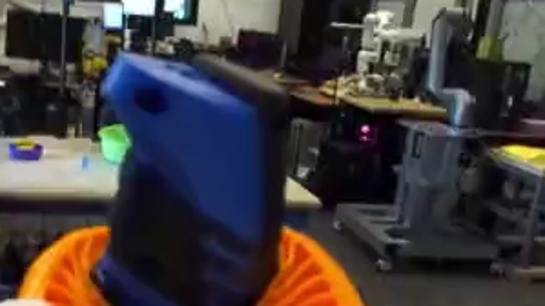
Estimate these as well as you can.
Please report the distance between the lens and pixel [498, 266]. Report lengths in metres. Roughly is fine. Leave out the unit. 4.0
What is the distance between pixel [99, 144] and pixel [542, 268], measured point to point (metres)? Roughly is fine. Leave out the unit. 2.6
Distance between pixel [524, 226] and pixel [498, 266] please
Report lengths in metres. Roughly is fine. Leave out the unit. 0.4
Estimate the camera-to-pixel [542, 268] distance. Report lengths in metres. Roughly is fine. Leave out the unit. 4.0
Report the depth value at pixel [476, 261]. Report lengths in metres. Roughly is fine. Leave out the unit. 4.1
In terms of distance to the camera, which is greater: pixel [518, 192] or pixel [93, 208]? pixel [518, 192]
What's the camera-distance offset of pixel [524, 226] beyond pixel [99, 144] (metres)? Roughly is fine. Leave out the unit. 1.4
